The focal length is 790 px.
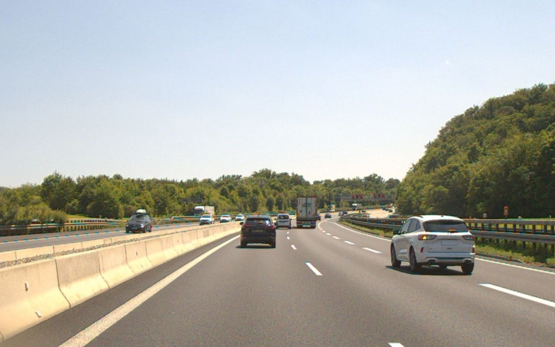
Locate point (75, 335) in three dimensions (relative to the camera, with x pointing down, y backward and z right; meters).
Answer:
(1.97, -10.06, -2.58)

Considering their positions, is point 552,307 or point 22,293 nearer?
point 22,293

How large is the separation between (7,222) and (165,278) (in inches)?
1603

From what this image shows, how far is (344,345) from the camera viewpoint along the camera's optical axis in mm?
9561

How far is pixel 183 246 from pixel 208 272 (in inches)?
464

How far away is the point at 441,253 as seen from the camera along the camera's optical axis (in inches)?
857

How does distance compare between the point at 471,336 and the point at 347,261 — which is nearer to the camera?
the point at 471,336

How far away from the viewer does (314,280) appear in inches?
764

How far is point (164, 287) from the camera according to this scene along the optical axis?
56.4 ft

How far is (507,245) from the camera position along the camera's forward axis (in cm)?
3666

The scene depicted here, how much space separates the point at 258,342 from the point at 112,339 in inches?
72.5

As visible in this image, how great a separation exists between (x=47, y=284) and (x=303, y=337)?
14.9ft

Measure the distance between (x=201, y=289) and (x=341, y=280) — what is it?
4322mm

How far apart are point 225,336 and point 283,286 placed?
780cm

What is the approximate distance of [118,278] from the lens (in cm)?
1760

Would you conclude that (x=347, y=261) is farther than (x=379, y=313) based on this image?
Yes

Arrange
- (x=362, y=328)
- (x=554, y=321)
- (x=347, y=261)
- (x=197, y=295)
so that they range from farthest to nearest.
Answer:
(x=347, y=261) → (x=197, y=295) → (x=554, y=321) → (x=362, y=328)

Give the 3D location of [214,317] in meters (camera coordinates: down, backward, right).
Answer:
(2.09, -12.06, -0.97)

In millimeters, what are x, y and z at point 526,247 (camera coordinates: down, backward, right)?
(3070, -34297, 10740)

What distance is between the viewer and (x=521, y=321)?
1211cm

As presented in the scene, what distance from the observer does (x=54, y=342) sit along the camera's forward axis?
30.9ft

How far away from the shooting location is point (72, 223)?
7486 centimetres

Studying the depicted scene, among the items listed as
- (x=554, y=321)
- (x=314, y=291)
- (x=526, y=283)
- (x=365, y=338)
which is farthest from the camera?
(x=526, y=283)
